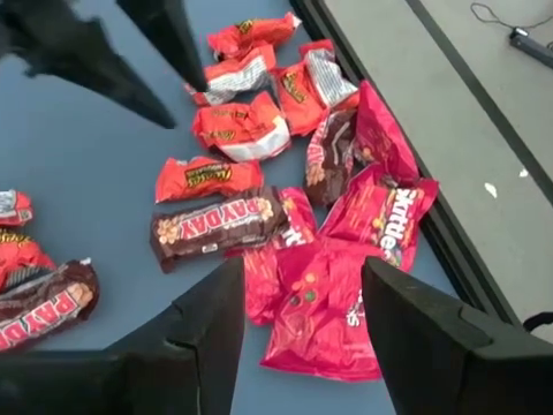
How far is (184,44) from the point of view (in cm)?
22.1

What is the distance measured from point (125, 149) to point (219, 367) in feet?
0.780

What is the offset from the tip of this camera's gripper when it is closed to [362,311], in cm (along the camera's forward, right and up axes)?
(13.5, 4.8, -4.9)

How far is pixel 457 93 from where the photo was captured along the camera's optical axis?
1.517 meters

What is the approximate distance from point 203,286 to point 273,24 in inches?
11.18

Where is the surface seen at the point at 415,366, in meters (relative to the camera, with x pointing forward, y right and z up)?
(0.074, 0.027, -0.031)

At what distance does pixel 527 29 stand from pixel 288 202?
2044 millimetres

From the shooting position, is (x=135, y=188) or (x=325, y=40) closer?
(x=135, y=188)

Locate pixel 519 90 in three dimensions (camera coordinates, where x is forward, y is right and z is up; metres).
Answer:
(1.582, 1.021, 0.493)

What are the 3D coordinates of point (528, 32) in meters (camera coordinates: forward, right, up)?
(1.734, 1.161, 0.806)

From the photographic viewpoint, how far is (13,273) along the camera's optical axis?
0.216m

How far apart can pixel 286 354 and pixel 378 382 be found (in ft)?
0.220

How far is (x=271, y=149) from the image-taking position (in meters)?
0.279

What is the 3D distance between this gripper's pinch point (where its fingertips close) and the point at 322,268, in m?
0.132

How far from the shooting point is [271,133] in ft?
0.906

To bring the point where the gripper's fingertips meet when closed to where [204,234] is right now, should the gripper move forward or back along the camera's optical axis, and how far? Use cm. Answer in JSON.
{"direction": "forward", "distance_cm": 13.3}

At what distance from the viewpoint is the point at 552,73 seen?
5.441 feet

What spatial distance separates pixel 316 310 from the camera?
0.746 feet

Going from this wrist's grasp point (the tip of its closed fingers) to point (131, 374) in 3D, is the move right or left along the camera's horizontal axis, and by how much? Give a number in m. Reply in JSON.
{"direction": "left", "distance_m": 0.023}

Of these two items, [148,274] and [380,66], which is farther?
[380,66]

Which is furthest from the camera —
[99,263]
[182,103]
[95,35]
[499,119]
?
[499,119]

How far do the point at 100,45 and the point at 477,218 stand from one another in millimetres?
1376

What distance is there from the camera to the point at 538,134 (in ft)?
4.939

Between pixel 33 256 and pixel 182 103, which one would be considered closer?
pixel 33 256

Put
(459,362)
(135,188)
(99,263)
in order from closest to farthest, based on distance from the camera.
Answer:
(459,362)
(99,263)
(135,188)

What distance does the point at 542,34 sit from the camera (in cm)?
174.8

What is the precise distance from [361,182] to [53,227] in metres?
0.217
